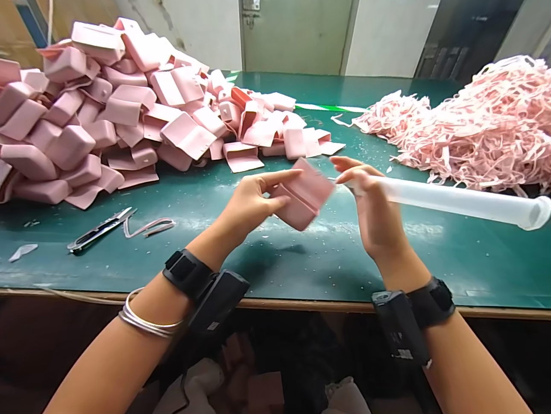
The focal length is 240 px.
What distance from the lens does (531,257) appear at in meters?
0.360

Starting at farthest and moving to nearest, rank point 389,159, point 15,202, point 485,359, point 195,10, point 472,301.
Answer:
point 195,10 > point 389,159 > point 15,202 > point 472,301 > point 485,359

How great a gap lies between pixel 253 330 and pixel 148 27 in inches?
66.91

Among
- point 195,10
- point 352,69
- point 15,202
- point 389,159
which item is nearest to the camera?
point 15,202

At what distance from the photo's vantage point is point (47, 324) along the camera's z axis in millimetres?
887

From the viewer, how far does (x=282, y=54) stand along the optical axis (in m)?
1.707

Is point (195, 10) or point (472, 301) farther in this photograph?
point (195, 10)

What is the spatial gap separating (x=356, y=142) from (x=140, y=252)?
1.792 ft

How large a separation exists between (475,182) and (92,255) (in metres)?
0.661

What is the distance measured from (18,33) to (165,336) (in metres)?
1.198

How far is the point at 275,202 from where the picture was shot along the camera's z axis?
0.313 m

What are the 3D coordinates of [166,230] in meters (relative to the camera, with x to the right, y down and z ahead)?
(-0.169, 0.037, 0.377)

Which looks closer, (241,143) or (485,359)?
(485,359)

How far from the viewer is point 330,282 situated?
0.320m

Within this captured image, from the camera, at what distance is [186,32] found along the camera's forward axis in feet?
4.866

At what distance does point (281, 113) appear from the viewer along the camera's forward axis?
0.659 metres

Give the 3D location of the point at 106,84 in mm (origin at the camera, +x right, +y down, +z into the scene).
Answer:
(-311, -227, 450)

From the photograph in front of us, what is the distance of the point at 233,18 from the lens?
158.8cm

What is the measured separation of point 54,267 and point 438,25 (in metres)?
2.443

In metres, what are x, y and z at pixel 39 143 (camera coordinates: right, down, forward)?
(-0.394, -0.106, 0.407)

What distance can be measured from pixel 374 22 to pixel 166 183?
1.676 metres

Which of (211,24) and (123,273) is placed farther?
(211,24)

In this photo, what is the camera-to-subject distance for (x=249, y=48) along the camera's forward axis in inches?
64.62
